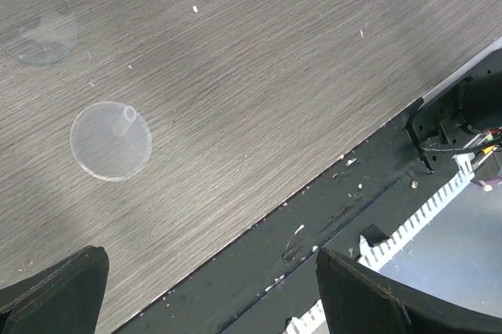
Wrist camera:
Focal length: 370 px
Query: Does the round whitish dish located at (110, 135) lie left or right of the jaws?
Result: Left.
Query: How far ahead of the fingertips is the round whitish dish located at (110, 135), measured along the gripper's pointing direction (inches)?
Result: 6.0 in.
